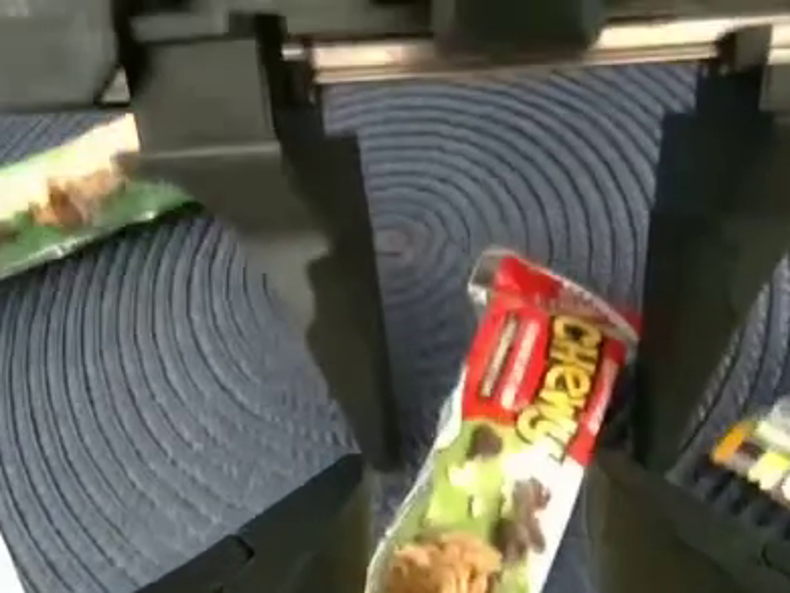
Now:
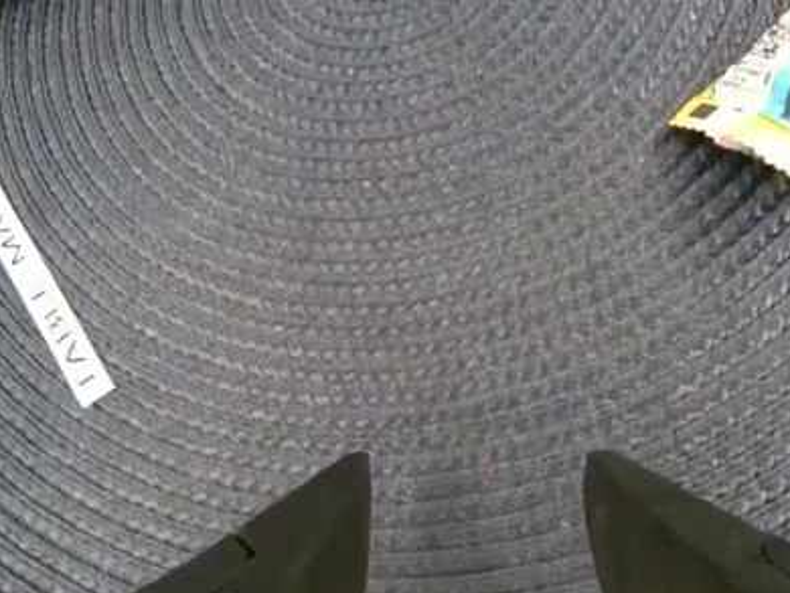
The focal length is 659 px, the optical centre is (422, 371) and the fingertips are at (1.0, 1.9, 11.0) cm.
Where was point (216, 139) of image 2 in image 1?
[219, 445]
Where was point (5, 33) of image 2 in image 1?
[10, 316]
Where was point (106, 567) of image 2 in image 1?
out of view
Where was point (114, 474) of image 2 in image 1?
out of view
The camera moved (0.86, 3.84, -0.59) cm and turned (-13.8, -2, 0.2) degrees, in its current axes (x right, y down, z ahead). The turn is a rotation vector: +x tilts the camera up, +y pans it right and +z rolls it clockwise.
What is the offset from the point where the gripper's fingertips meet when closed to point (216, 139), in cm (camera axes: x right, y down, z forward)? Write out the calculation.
Same point in image 1: (219, 445)
Lens distortion: small
Without the rotation = (219, 445) rotated by (13.8, 2, -0.2) degrees = (244, 286)
Parallax in y = 286 - 139 = 147 px
Pixels from centre = 286 - 371 = -85 px
Depth = (focal length * move down - pixels from centre * move ahead) / parallax = (659 * 3.84 - (-85) * (-0.59)) / 147 = (2530.56 - 50.15) / 147 = 2480.41 / 147 = 16.9 cm
Right of the camera = (x - centre x) * depth / focal length = (216 - 422) * 16.9 / 659 = -5.3 cm
Down from the camera = (y - centre y) * depth / focal length = (139 - 371) * 16.9 / 659 = -5.9 cm
From the fingertips = (right, down, depth) - fingertips = (-5.3, -5.9, 16.9) - (1.0, 1.9, 11.0) = (-6.3, -7.8, 5.9) cm
Between the fingers? no
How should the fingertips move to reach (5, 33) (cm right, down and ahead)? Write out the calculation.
Same point in image 1: (10, 316)
Lens distortion: small
Without the rotation = (10, 316) rotated by (13.8, 2, -0.2) degrees = (21, 154)
Parallax in y = 154 - 33 = 121 px
Pixels from centre = 154 - 371 = -217 px
Depth = (focal length * move down - pixels from centre * move ahead) / parallax = (659 * 3.84 - (-217) * (-0.59)) / 121 = (2530.56 - 128.03) / 121 = 2402.53 / 121 = 19.9 cm
Right of the camera: about -12.8 cm
Down from the camera: about -10.4 cm
From the fingertips = (right, down, depth) - fingertips = (-12.8, -10.4, 19.9) - (1.0, 1.9, 11.0) = (-13.8, -12.3, 8.9) cm
Between the fingers? no
